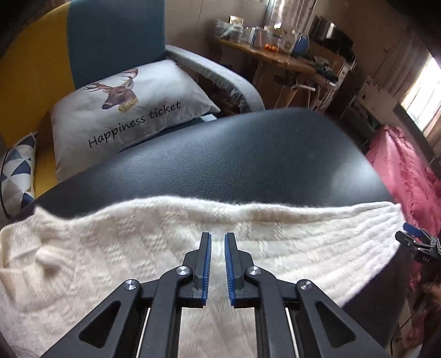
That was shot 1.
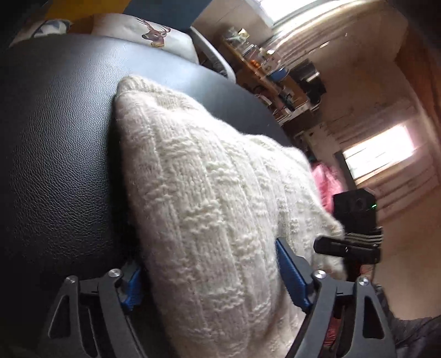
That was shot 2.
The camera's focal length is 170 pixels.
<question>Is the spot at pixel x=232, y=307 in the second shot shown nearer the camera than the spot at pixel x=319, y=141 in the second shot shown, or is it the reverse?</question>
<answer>the spot at pixel x=232, y=307 in the second shot shown</answer>
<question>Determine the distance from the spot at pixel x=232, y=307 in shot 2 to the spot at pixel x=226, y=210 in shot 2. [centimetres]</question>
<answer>around 5.6 centimetres</answer>
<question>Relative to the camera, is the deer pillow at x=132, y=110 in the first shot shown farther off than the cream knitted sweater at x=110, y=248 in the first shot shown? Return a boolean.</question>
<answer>true</answer>
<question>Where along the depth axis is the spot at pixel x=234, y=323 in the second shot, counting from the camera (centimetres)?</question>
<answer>around 7.9 centimetres</answer>
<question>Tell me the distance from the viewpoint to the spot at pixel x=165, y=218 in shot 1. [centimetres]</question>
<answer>around 13.8 centimetres</answer>
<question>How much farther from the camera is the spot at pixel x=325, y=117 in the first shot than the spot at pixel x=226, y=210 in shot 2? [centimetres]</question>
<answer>26.6 centimetres</answer>
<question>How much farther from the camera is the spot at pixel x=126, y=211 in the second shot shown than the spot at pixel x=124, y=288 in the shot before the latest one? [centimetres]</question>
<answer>6.3 centimetres</answer>
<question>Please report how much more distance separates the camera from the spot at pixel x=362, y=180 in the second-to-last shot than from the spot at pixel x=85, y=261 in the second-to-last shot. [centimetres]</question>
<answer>around 15.2 centimetres</answer>
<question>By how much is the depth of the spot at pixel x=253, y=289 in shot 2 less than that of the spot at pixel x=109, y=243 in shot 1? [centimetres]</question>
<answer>3.1 centimetres</answer>
